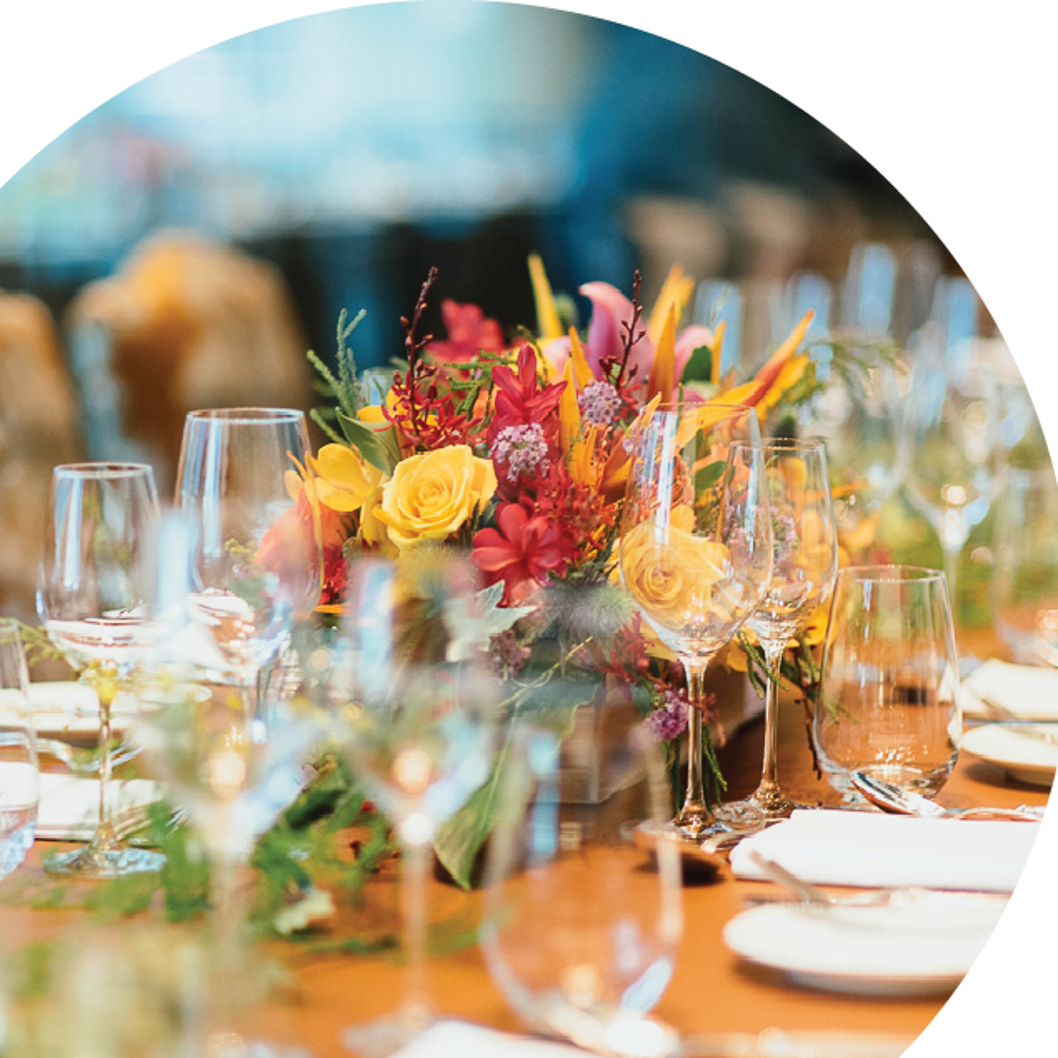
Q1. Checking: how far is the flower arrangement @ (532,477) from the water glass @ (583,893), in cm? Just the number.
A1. 20.6

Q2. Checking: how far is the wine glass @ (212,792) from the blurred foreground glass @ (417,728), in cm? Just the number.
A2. 9.8

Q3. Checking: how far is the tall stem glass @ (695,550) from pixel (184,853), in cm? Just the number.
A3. 26.8

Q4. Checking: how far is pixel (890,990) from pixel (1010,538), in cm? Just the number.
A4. 38.5

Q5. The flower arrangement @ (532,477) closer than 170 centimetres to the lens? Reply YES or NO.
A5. YES

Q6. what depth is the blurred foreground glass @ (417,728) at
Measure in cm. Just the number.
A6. 86.0

